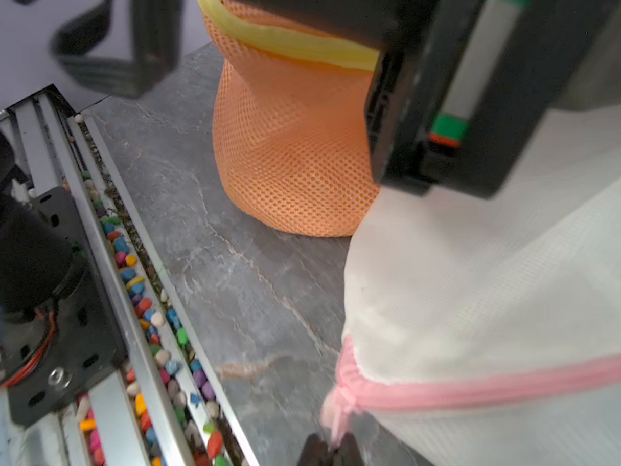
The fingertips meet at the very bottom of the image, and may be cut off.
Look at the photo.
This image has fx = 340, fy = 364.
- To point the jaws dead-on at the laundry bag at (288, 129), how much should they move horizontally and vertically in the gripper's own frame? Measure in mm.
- The gripper should go 21 mm to the left and 65 mm up.
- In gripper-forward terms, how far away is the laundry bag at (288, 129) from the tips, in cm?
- 12.1 cm.
